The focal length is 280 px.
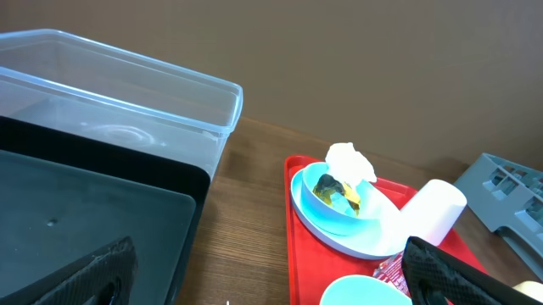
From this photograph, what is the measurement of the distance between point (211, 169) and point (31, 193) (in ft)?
0.614

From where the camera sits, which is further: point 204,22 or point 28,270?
point 204,22

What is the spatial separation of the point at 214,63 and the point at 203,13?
9.2 centimetres

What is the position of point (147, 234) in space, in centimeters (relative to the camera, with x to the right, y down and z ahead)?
(-12.7, 8.2, 28.0)

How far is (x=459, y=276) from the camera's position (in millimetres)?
68

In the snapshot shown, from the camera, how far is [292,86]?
580mm

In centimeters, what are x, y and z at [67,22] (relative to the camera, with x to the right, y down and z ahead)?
(-38.4, -24.7, 51.1)

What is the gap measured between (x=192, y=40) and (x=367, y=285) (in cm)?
50.2

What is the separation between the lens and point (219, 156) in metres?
0.351

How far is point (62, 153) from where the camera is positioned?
315 millimetres

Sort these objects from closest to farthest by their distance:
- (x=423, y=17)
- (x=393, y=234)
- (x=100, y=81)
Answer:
(x=393, y=234)
(x=100, y=81)
(x=423, y=17)

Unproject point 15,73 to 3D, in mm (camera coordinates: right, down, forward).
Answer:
(-263, -83, 280)

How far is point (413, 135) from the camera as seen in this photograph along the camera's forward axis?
25.25 inches

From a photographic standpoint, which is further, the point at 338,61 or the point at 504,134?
the point at 504,134

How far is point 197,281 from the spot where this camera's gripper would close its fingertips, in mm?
197

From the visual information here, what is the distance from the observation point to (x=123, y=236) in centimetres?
26.8

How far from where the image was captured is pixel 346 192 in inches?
12.95

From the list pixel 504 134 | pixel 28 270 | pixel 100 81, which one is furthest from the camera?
pixel 504 134

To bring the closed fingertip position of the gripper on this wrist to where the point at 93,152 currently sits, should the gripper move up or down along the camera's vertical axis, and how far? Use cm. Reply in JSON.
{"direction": "up", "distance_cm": 3.5}

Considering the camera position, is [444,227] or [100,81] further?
[100,81]

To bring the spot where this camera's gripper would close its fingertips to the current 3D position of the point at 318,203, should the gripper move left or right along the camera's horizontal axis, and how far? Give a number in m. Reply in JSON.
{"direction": "right", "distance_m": 0.058}

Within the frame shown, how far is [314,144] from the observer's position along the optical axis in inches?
23.83

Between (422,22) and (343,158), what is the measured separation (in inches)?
13.40

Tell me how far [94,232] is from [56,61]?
0.331 metres

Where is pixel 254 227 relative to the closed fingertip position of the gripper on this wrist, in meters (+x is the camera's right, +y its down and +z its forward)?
(-0.020, 0.057, 0.245)

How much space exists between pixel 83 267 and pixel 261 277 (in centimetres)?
23.9

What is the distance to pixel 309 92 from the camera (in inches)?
23.12
